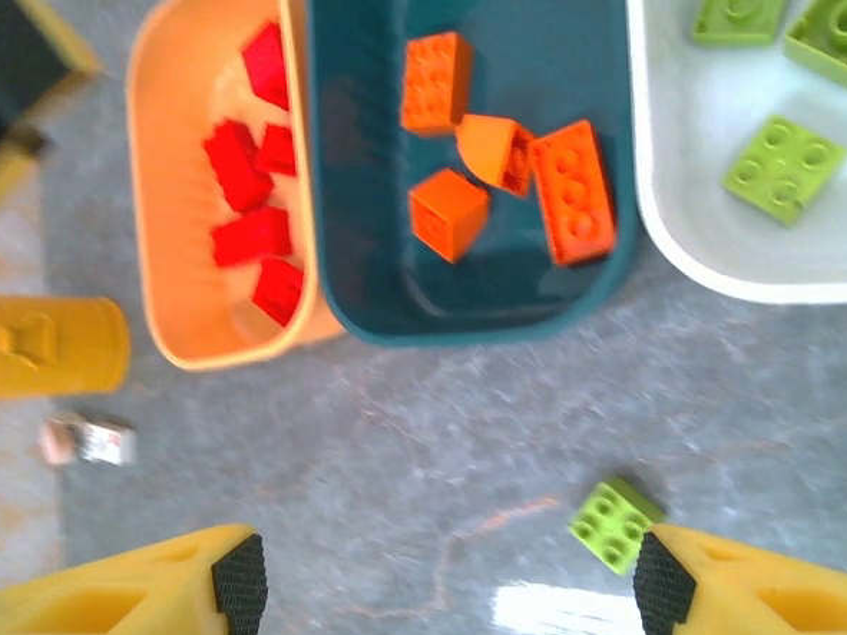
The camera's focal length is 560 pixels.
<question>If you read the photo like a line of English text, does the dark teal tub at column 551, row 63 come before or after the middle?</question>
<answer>after</answer>
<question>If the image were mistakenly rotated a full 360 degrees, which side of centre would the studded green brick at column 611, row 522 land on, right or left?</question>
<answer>right</answer>
